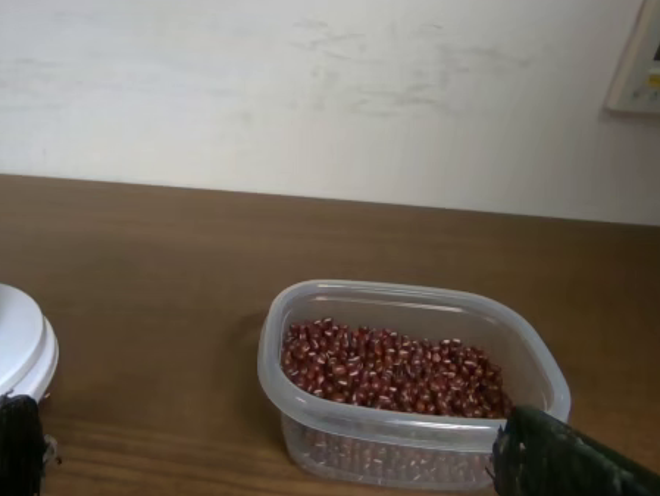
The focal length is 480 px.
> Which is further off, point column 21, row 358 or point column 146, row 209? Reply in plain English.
Checking point column 21, row 358 against point column 146, row 209, the farther from the camera turns out to be point column 146, row 209.
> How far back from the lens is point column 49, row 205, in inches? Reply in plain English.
Along the camera's viewing axis, point column 49, row 205 is 20.9 in out.
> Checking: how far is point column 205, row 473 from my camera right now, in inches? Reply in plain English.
From the look of it, point column 205, row 473 is 10.4 in from the camera.
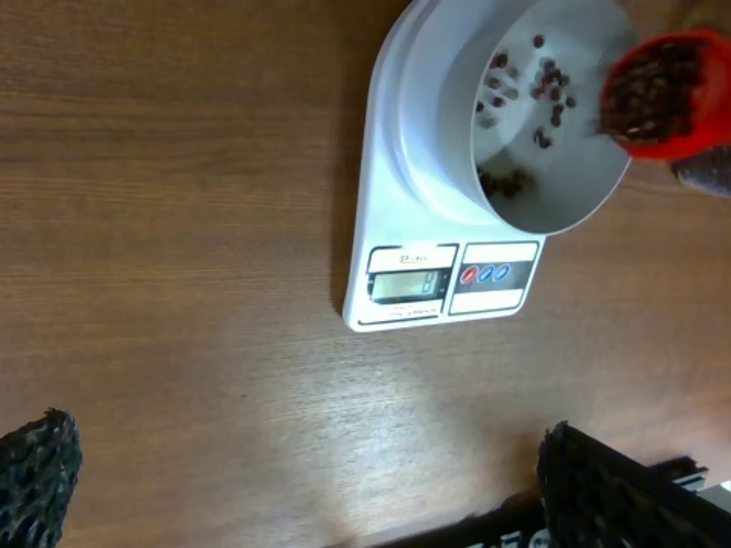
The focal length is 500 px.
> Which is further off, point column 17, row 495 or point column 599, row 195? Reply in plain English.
Checking point column 17, row 495 against point column 599, row 195, the farther from the camera turns out to be point column 599, row 195.
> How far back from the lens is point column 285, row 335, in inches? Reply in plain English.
Along the camera's viewing axis, point column 285, row 335 is 12.5 in out.
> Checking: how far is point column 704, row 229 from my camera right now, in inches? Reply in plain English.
From the look of it, point column 704, row 229 is 19.9 in from the camera.
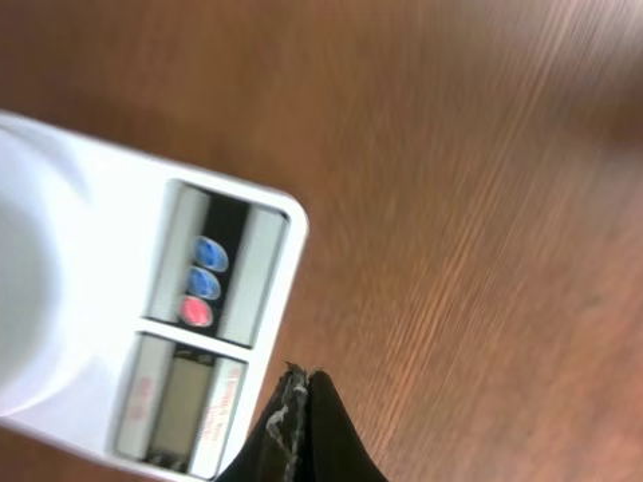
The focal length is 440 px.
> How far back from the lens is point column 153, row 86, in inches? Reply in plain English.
Along the camera's viewing axis, point column 153, row 86 is 8.5 in out.
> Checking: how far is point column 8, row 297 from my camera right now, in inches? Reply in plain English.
From the look of it, point column 8, row 297 is 7.5 in from the camera.
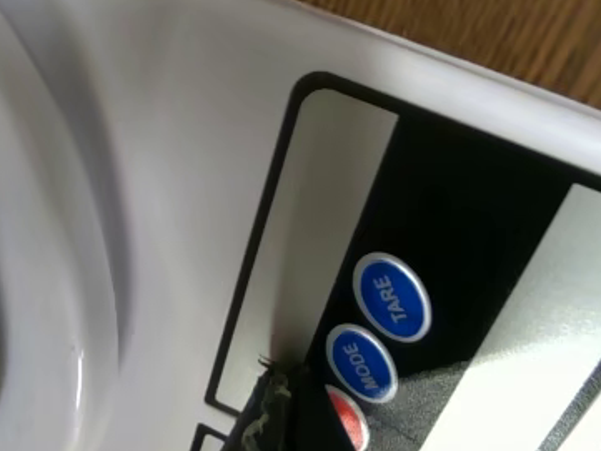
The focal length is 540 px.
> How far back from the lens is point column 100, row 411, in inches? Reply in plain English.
Along the camera's viewing axis, point column 100, row 411 is 4.2 in out.
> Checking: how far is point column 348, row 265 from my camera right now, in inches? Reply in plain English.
From the look of it, point column 348, row 265 is 3.3 in from the camera.
